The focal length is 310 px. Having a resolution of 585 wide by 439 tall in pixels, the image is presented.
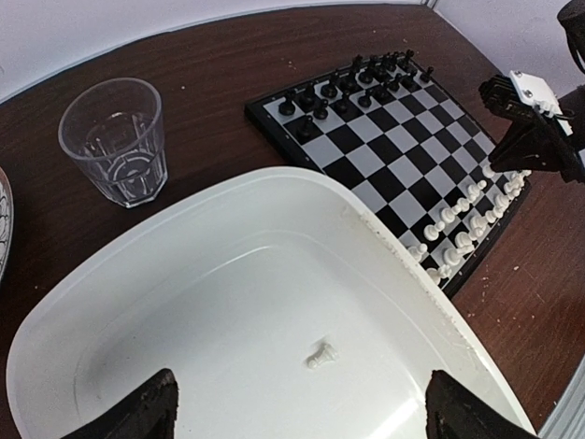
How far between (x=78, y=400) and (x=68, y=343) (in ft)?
0.160

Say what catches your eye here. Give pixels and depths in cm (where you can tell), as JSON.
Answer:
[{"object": "white tray", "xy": [366, 215], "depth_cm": 20.6}, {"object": "clear glass", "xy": [115, 139]}]

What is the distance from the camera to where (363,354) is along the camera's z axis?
241 millimetres

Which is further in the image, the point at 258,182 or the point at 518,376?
the point at 518,376

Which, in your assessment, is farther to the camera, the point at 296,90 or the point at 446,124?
the point at 446,124

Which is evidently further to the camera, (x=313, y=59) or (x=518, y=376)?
(x=313, y=59)

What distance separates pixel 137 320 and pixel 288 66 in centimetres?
34.1

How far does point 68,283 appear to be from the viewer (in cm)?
15.4

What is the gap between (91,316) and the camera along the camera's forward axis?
0.182 metres

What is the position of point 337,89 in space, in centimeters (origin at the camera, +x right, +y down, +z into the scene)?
(5.3, -15.5, 35.0)

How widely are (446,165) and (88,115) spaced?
1.199ft

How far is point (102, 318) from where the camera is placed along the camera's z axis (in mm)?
193

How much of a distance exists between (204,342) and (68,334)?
0.104 meters

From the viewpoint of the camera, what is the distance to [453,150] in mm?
344

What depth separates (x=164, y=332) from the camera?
22.3cm

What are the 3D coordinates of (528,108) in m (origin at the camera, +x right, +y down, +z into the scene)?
(0.195, -0.094, 0.200)

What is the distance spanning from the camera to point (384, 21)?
489 millimetres

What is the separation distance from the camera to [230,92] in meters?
0.342
